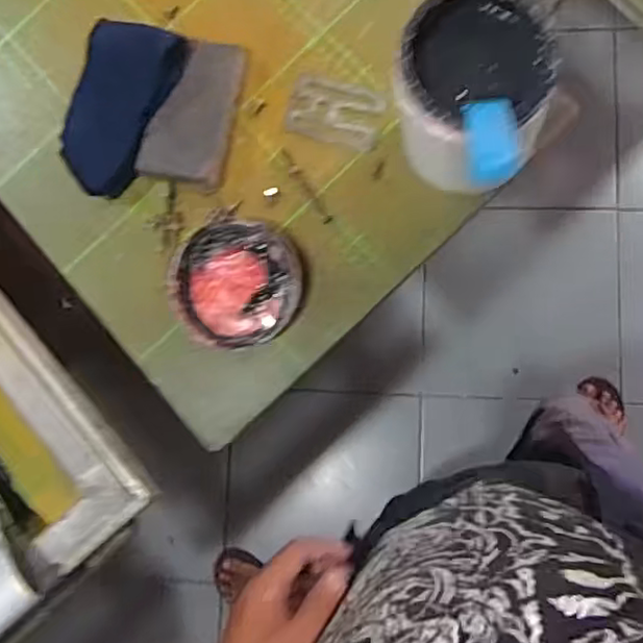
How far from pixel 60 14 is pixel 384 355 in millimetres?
976

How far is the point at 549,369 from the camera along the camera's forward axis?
1.40 meters

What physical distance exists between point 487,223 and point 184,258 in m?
0.95

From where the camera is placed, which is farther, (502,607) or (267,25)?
(267,25)

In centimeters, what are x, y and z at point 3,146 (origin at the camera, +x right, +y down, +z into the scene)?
(-27.6, -15.3, 61.1)

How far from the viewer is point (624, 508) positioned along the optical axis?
58.7cm

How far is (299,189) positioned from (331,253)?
0.06m

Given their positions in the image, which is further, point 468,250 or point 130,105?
point 468,250

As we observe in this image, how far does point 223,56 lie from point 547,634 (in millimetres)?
482

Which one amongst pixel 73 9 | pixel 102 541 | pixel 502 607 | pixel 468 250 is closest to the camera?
pixel 502 607

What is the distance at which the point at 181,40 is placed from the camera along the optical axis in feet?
1.85

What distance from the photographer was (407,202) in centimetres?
54.9

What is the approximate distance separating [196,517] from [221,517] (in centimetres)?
5.1

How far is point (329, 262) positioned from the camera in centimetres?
55.5

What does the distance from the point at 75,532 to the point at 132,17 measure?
432mm

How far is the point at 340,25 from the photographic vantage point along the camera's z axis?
22.55 inches

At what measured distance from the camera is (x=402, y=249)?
54.9 cm

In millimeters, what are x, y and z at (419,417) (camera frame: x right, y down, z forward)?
(203, 196, 1422)

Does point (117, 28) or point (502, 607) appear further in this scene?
point (117, 28)

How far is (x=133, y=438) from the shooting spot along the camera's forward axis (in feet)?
4.43

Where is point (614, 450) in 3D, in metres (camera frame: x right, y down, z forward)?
(0.312, 0.137, 0.727)

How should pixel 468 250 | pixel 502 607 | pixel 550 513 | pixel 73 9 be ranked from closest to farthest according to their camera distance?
pixel 502 607 < pixel 550 513 < pixel 73 9 < pixel 468 250

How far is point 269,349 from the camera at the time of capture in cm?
55.3
